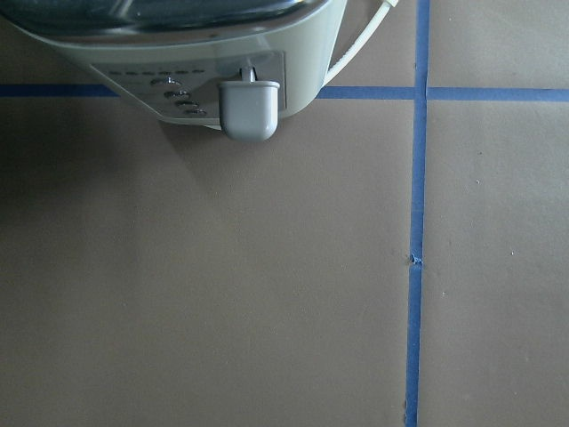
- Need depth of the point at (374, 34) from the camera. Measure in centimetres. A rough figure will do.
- I'd estimate 33 cm.
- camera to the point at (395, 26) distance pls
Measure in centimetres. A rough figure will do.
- The depth is 33 cm.
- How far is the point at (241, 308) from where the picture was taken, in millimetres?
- About 338 mm from the camera.
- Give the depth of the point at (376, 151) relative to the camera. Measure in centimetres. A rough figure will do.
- Depth: 33 cm.
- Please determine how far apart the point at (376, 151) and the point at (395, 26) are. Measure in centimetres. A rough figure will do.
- Around 10 cm, point to point.
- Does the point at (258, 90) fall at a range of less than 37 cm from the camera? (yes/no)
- yes
